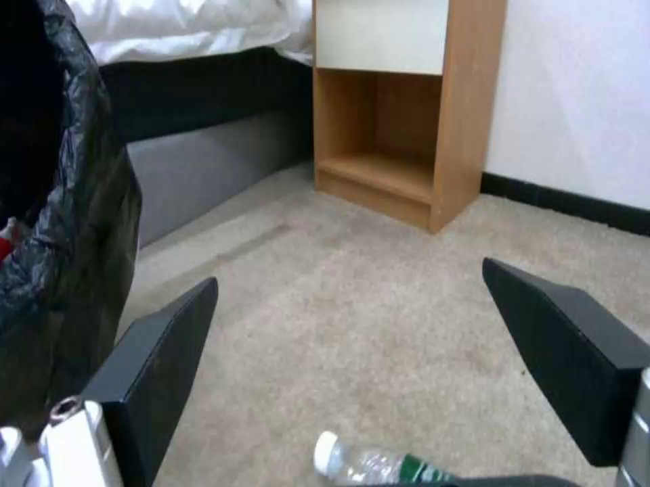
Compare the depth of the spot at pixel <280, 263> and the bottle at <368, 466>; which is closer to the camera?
The bottle at <368, 466>.
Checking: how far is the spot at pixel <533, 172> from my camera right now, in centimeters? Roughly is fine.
About 91cm.
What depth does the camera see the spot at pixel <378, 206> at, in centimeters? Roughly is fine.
About 90cm.
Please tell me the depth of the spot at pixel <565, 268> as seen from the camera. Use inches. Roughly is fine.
About 27in.
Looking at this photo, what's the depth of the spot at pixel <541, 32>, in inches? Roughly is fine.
About 32in.
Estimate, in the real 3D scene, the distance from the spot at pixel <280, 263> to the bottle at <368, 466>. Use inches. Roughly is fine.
About 17in.
